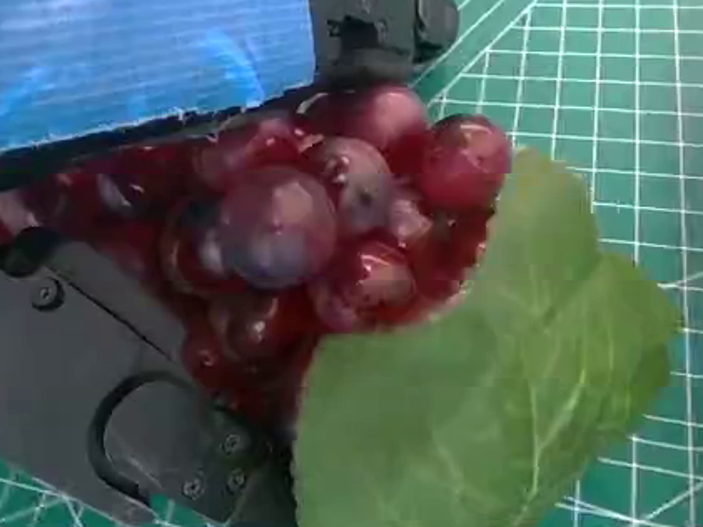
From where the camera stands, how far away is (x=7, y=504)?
13.2 centimetres

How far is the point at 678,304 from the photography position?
0.135 m

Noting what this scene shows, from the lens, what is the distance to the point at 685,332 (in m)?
0.132

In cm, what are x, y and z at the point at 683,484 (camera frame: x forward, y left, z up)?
(11.8, -5.8, -3.8)

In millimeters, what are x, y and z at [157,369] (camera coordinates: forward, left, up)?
(85, 25, -14)

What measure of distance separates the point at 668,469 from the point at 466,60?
114 mm

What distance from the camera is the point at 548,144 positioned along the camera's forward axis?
161 mm

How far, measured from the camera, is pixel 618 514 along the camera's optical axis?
117 millimetres

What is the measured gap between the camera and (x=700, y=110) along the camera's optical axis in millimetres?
160

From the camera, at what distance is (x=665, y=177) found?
151 mm

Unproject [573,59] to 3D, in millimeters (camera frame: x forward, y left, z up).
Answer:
(175, -59, 55)

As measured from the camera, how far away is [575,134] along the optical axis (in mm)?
162

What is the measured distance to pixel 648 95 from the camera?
165 mm
